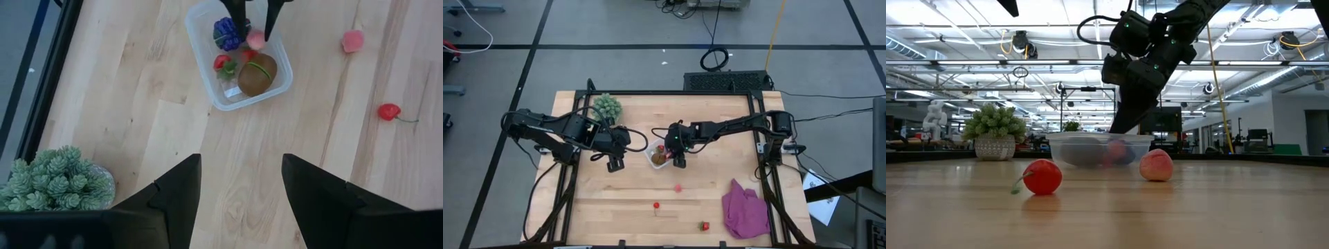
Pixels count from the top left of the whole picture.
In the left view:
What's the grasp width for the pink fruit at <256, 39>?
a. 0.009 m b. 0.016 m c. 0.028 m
c.
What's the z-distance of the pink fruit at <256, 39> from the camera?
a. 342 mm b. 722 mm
a.
